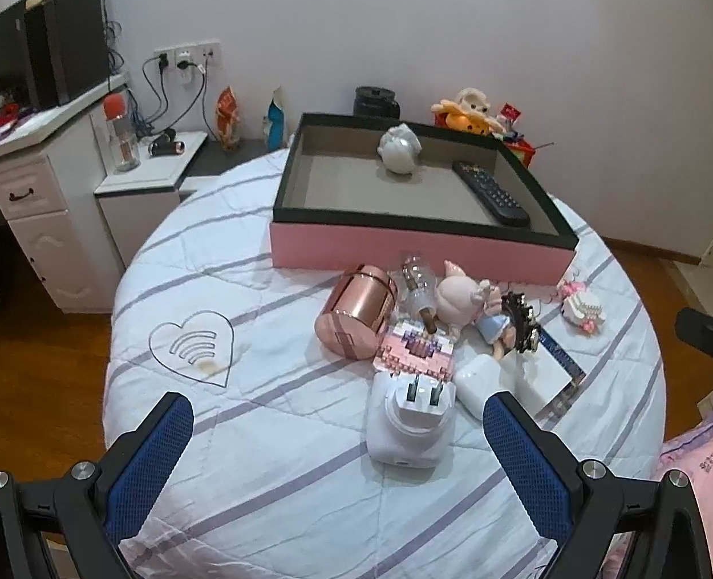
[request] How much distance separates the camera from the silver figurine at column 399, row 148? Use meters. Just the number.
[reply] 0.398
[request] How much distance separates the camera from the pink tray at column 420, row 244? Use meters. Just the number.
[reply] 0.285
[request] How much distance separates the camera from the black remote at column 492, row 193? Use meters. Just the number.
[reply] 0.398
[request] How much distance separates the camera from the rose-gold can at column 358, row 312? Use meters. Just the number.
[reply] 0.225
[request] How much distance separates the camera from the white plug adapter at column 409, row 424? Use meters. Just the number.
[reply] 0.174
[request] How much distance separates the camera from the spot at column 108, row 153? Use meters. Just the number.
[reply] 0.863
